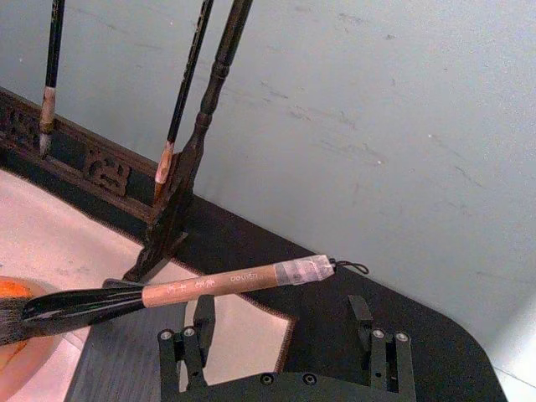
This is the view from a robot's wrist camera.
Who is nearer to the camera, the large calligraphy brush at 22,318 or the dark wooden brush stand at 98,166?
the large calligraphy brush
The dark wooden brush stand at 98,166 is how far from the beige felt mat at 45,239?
8.7 centimetres
